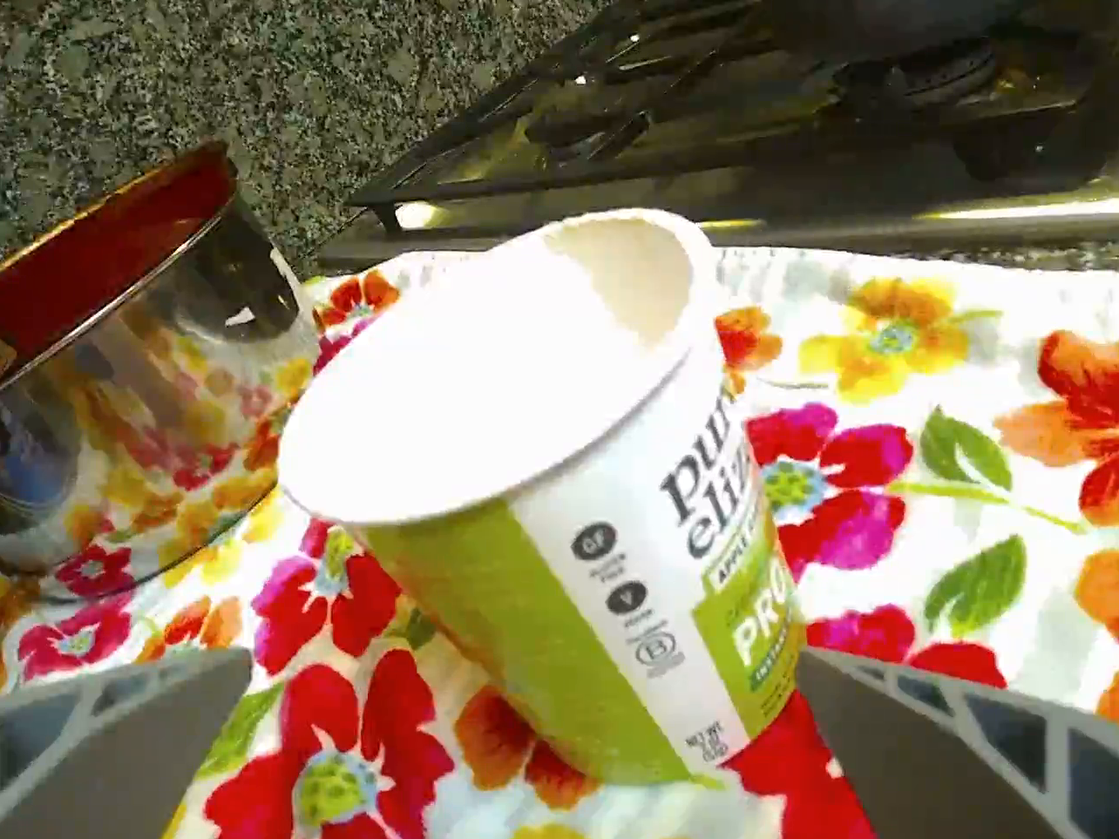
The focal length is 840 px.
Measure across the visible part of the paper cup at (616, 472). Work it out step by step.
Physical size ≈ 6.6 cm
Edges: (455, 641), (722, 362)
Apparent size = √((722 - 455)² + (641 - 362)²) = 386 px
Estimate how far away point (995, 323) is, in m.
0.227
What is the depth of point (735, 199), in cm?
36.6
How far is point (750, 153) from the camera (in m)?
0.370
